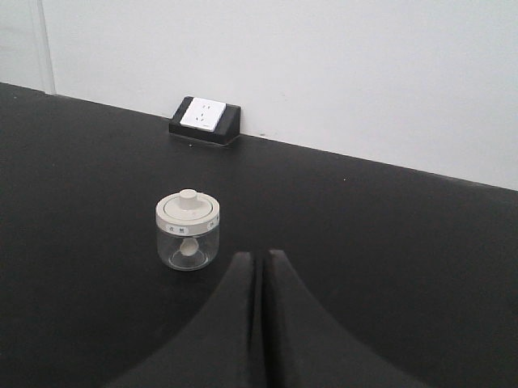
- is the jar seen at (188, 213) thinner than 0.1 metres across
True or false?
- True
